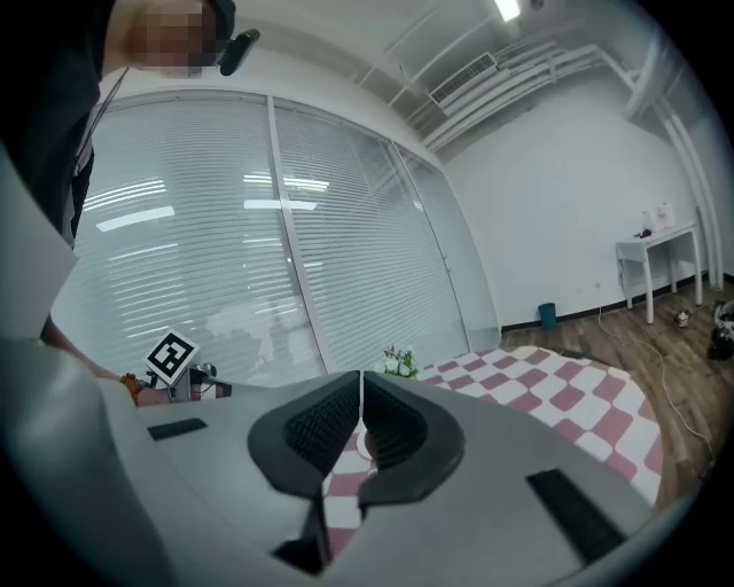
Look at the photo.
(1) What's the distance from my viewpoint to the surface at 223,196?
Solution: It's 0.46 m away.
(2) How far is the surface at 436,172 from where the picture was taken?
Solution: About 1.79 m.
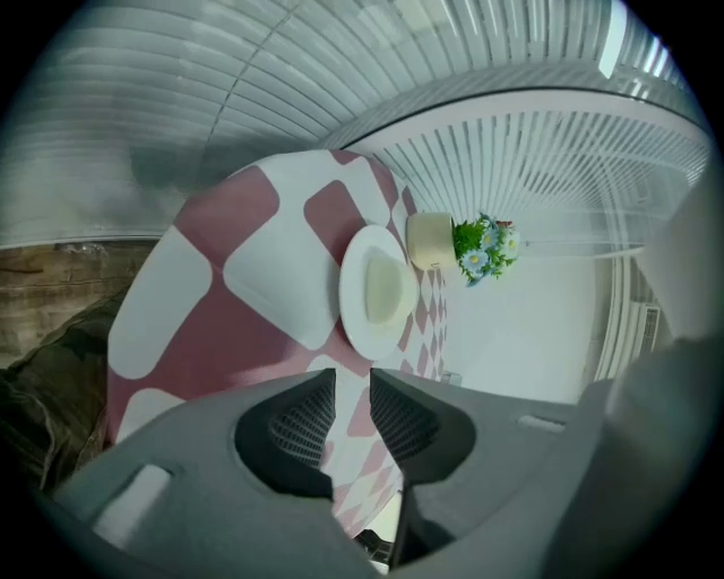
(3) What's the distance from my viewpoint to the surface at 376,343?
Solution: It's 0.18 m away.
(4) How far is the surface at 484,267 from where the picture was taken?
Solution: About 0.23 m.
